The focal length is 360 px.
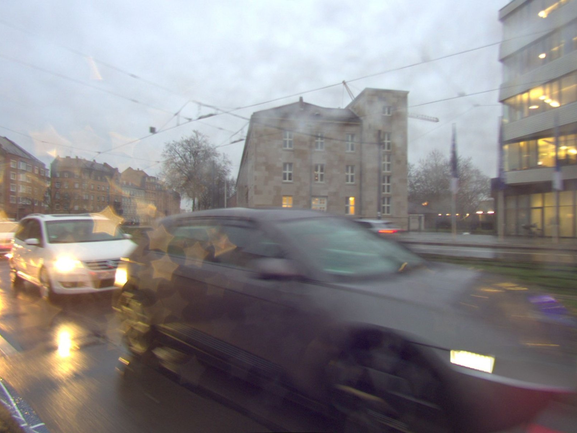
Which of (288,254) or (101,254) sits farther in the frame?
(101,254)

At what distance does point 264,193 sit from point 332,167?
8207 mm

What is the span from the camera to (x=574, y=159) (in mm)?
27942

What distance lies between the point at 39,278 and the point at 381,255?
6.51m

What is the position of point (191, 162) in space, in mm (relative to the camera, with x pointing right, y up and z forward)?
(-17858, 9660, 66694)

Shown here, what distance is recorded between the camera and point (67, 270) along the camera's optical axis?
6.42m

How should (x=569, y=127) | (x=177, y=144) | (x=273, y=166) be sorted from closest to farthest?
(x=569, y=127)
(x=273, y=166)
(x=177, y=144)

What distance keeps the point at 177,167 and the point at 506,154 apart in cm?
5343

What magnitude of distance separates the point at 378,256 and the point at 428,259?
0.56 meters

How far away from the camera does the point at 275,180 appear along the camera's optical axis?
3913 centimetres

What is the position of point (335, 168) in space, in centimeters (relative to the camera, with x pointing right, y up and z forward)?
(525, 523, 4033)

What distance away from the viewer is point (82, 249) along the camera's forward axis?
681cm

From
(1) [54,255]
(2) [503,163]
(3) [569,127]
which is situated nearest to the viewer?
(1) [54,255]

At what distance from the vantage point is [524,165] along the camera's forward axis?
31.1 m

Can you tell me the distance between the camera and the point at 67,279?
20.7 feet

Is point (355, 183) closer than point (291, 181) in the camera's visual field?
Yes

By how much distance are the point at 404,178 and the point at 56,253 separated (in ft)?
125

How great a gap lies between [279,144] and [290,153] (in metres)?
1.51

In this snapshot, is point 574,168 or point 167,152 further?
point 167,152

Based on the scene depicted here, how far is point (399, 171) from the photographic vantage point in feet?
131

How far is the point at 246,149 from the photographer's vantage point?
5281 cm

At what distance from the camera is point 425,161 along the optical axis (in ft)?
218

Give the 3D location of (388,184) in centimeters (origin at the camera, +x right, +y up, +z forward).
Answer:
(1213, 378, 4346)
